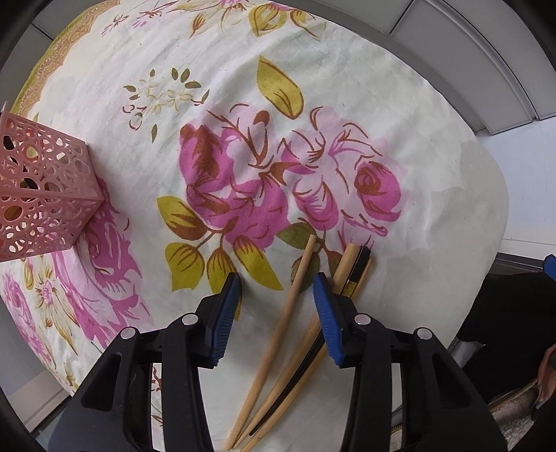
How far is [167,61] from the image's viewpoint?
4.46 inches

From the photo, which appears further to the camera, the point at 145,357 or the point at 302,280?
the point at 302,280

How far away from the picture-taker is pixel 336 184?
120mm

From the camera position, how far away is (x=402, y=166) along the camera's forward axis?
0.391 ft

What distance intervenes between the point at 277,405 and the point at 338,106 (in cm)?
21.7

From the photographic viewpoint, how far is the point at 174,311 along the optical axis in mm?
123

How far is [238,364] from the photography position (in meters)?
0.125

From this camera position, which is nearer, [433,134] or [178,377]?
[178,377]

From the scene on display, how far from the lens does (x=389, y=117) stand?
0.117m

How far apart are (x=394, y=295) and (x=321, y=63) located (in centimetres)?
16.7

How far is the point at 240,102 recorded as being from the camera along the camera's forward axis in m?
0.116

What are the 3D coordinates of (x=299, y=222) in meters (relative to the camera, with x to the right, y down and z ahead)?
(0.012, -0.003, 0.121)

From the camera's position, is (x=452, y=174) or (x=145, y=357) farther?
(x=452, y=174)

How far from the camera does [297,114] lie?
0.386 feet

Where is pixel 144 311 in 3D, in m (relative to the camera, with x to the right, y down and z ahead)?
(-0.096, 0.060, 0.123)

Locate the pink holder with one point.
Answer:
(45, 195)

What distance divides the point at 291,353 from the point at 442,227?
0.454 ft

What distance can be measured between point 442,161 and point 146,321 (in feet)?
0.808
